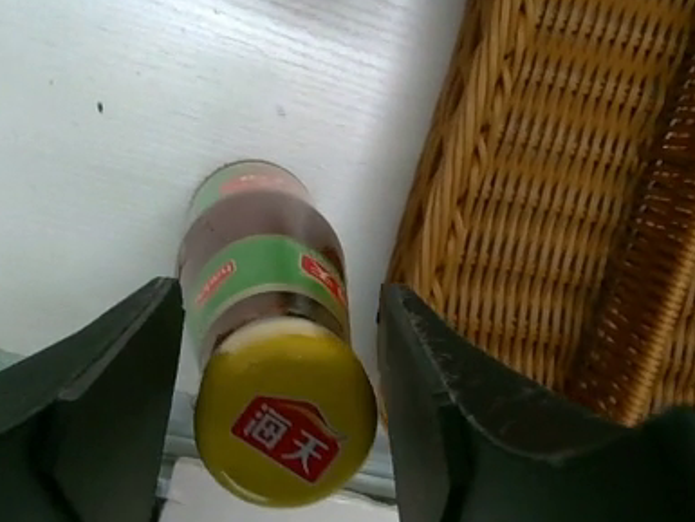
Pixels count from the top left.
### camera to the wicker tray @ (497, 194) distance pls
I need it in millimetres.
314 mm or so.

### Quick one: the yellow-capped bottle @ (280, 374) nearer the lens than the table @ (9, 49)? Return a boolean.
true

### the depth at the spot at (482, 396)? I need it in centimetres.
Around 8.7 cm.

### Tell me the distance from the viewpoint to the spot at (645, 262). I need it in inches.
I'd estimate 12.0 in.

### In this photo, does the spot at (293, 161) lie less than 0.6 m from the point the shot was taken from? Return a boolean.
true

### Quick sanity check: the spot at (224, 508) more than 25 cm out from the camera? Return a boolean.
true

